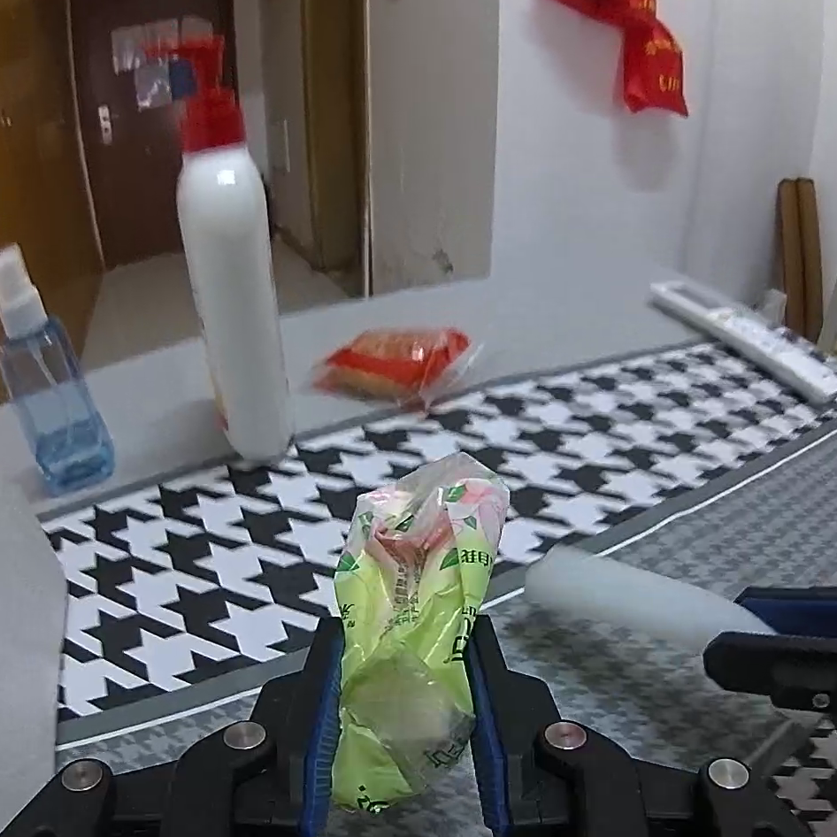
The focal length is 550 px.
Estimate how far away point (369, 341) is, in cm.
31.0
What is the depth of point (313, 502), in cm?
24.0
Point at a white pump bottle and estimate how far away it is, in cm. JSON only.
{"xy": [231, 301], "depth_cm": 20.6}
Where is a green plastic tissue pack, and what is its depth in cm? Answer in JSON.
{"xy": [417, 584], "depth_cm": 11.4}
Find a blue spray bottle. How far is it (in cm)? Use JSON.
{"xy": [49, 398], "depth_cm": 22.0}
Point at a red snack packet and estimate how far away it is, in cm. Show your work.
Position in the image: (395, 358)
Edges: (317, 369), (459, 365)
Size in pixels = √((459 − 317)² + (369 − 365)²) = 142 px
Physical size ≈ 8.1 cm
Distance = focal length × physical size ÷ size in pixels = 550 × 8.1 ÷ 142 = 31.4 cm
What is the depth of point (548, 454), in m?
0.263
